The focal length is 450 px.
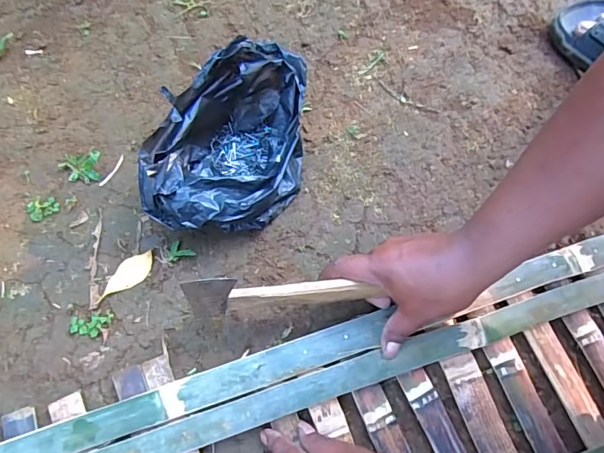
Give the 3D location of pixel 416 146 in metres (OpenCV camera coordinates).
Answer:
(0.139, -0.098, 0.561)

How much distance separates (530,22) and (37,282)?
0.714m

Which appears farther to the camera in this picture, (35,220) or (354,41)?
(354,41)

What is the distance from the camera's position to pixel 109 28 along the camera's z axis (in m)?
0.612

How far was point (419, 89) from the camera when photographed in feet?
1.955

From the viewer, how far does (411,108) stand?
58.2 centimetres

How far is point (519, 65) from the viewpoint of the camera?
619 mm

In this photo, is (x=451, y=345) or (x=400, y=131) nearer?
(x=451, y=345)

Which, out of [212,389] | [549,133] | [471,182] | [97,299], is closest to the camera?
[549,133]

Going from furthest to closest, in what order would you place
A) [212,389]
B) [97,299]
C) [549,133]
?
[97,299] → [212,389] → [549,133]

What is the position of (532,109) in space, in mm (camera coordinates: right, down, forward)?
(294, -150, 595)

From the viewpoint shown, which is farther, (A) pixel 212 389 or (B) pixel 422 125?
(B) pixel 422 125

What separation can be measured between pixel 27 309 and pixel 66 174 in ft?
0.535

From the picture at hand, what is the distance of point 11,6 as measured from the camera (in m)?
0.629

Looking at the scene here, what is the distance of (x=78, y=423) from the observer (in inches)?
16.01

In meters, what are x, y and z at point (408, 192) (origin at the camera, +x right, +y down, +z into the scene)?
(0.124, -0.040, 0.540)

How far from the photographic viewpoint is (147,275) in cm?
48.1

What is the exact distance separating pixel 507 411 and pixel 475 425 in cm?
4.6

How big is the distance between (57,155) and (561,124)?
0.527 meters

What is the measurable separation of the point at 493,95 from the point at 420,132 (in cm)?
11.6

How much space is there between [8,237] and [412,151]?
48.2 centimetres

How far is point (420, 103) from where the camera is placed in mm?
587

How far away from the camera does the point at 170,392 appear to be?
16.60 inches
